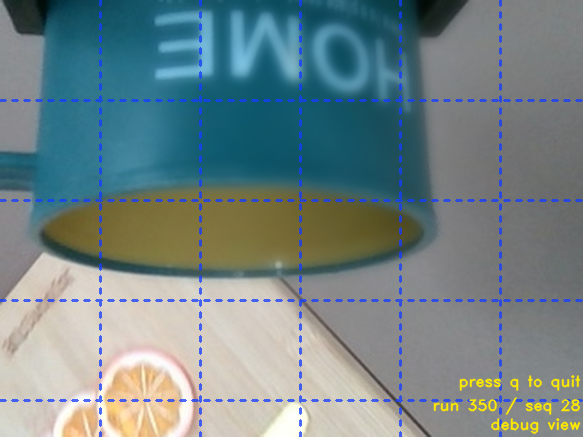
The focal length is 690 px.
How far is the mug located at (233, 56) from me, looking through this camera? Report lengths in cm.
It's roughly 10.1 centimeters from the lens.
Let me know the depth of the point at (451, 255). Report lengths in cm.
It's about 34.0 centimeters away.
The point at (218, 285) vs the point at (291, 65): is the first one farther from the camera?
yes
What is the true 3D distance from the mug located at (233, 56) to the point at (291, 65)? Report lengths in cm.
Roughly 0.9 centimeters.
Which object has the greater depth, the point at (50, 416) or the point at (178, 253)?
The point at (50, 416).
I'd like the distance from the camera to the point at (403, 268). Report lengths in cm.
Somewhere near 34.7 centimeters.
